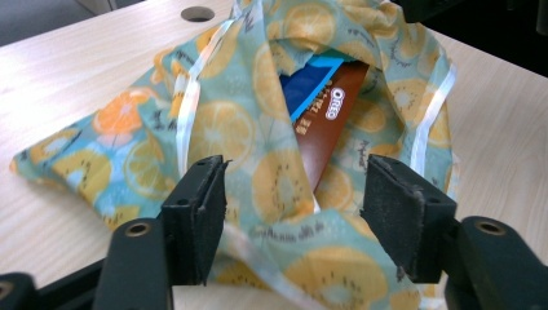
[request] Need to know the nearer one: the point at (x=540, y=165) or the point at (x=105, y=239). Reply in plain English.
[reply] Between the point at (x=540, y=165) and the point at (x=105, y=239), the lens is nearest to the point at (x=105, y=239).
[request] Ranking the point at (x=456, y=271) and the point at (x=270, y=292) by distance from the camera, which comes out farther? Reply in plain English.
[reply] Between the point at (x=456, y=271) and the point at (x=270, y=292), the greater distance from the camera belongs to the point at (x=270, y=292).
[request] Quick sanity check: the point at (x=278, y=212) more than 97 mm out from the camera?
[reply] yes
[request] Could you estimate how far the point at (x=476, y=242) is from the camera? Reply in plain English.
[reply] The depth at the point at (x=476, y=242) is 61 mm.
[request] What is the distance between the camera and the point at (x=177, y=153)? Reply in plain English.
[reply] The distance from the camera to the point at (x=177, y=153) comes out to 140 mm.
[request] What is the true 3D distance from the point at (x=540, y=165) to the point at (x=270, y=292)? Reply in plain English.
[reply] The estimated distance from the point at (x=270, y=292) to the point at (x=540, y=165) is 308 mm.
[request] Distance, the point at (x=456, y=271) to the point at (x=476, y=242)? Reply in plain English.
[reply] Measured point to point, the point at (x=456, y=271) and the point at (x=476, y=242) are 11 mm apart.
